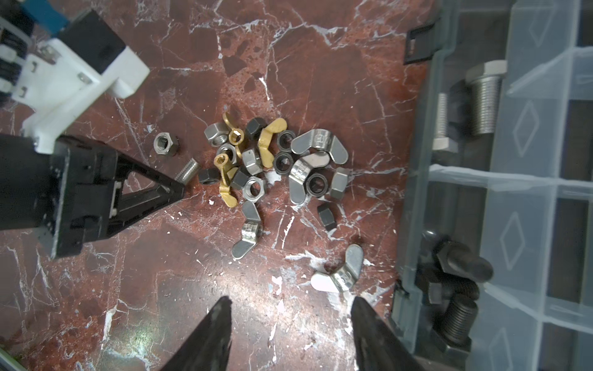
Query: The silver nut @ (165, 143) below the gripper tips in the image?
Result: No.
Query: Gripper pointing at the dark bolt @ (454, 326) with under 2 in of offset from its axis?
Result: No
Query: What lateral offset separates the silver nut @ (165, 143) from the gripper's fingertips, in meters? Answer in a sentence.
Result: Relative to the jaws, the side-to-side position of the silver nut @ (165, 143) is 0.152 m to the left.
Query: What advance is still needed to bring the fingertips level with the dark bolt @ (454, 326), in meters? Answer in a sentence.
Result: Moving straight along its axis, the tool tip reaches the level of the dark bolt @ (454, 326) after 0.032 m.
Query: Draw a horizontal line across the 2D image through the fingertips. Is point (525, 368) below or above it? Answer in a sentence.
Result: In the 2D image, point (525, 368) is below the fingertips.
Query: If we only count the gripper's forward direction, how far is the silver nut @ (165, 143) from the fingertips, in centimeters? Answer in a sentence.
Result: In the pointing direction, the distance still to close between the jaws and the silver nut @ (165, 143) is 18.0 cm.
